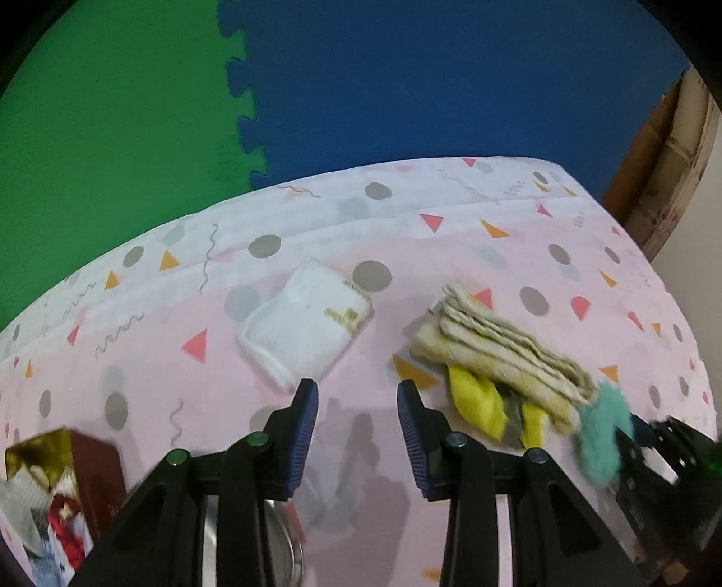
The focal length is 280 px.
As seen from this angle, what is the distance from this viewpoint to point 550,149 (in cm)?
38.1

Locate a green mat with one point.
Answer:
(113,136)

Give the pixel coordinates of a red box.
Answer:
[95, 470]

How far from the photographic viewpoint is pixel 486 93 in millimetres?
272

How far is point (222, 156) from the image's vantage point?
254 millimetres

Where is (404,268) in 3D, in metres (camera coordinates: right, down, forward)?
(0.041, -0.036, 0.230)

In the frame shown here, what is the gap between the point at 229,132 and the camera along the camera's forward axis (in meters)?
0.236

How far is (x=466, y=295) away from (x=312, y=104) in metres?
0.263

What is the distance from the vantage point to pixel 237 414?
0.161 meters

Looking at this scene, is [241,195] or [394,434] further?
[241,195]

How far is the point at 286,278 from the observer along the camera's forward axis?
22.2 cm

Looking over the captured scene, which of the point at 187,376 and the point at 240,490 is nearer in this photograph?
the point at 240,490

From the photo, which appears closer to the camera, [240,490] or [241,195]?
[240,490]

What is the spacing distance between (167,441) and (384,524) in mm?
154

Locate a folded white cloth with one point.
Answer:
[307,325]

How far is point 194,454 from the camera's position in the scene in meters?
0.143

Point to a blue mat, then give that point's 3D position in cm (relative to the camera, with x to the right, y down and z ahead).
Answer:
[429, 81], at (9.1, -28.5, 24.8)

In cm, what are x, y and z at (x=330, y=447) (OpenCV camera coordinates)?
(-1.6, 8.3, 15.3)

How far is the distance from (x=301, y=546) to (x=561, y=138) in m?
0.706

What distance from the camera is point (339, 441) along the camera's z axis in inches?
6.12

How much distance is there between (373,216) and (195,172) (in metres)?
0.213
